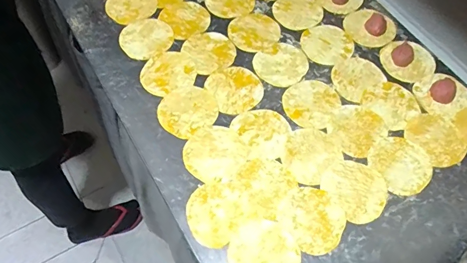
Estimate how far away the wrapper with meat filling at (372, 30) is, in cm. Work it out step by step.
Edges: (343, 27), (396, 27)
Actual size ≈ 8.8 cm
Apparent size = 396 - 343 = 53 px
Focal length ≈ 400 px
Distance = focal length * actual size / apparent size = 400 * 8.8 / 53 = 66.4 cm
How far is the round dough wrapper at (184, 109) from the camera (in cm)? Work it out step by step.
Edges: (161, 126), (213, 95)
Actual size ≈ 8.6 cm
Apparent size = sqrt((213 - 161)^2 + (126 - 95)^2) = 61 px
Distance = focal length * actual size / apparent size = 400 * 8.6 / 61 = 56.4 cm
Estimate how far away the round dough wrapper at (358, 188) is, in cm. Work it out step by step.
Edges: (334, 162), (379, 216)
Actual size ≈ 9.2 cm
Apparent size = sqrt((379 - 334)^2 + (216 - 162)^2) = 70 px
Distance = focal length * actual size / apparent size = 400 * 9.2 / 70 = 52.6 cm
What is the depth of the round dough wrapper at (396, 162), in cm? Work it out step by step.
Edges: (368, 165), (432, 165)
Actual size ≈ 8.7 cm
Apparent size = 432 - 368 = 64 px
Distance = focal length * actual size / apparent size = 400 * 8.7 / 64 = 54.4 cm
